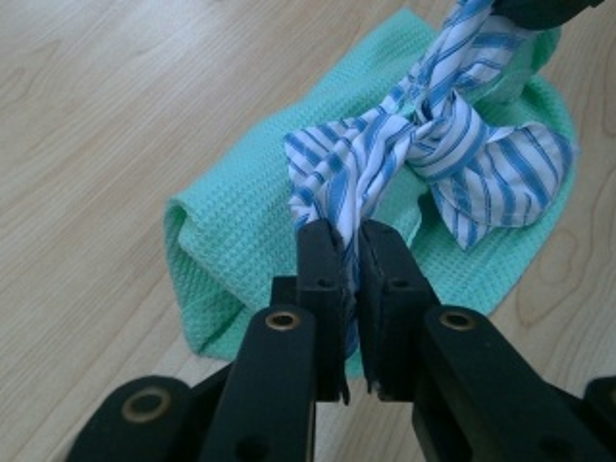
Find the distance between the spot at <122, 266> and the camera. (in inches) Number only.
6.9
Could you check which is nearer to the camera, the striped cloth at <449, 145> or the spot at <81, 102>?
striped cloth at <449, 145>
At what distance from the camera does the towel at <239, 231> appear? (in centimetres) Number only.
11.7
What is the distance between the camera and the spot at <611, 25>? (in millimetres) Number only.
209
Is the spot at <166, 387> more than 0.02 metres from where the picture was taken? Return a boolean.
true
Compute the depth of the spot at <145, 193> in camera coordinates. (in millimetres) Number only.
190
